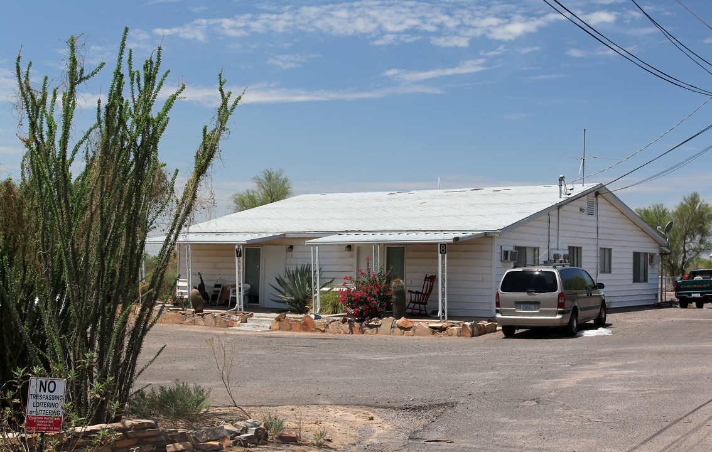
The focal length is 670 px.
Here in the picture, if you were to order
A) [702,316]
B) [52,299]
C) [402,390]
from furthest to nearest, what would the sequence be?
[702,316] → [402,390] → [52,299]

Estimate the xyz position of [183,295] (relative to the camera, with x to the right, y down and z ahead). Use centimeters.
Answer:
(-576, 234, 2239)

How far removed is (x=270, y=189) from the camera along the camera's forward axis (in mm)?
45906

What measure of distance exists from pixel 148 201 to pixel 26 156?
1.25 meters

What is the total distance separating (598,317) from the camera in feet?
57.3

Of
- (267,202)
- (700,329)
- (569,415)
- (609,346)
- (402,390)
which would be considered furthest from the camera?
(267,202)

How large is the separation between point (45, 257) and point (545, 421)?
5.28m

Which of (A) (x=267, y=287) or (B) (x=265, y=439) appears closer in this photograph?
(B) (x=265, y=439)

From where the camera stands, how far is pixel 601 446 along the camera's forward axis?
628 centimetres

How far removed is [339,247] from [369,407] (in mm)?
13051

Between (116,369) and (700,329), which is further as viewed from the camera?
(700,329)

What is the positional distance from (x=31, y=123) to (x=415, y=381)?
6254 mm

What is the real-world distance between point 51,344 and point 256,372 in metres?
5.10

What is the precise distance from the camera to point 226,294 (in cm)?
2309

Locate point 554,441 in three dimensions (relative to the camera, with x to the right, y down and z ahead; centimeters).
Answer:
(193, 209, 650)

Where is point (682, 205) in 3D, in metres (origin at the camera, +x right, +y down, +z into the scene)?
(22.75, -1.42, 46.75)

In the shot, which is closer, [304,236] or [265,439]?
[265,439]

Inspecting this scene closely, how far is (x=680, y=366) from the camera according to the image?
35.0 ft

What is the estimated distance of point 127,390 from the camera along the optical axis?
6020 millimetres

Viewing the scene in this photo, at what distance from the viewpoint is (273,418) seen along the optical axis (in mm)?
6797

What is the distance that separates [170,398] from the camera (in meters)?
6.53

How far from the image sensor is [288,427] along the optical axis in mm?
6758

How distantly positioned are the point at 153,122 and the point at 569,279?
12.0m
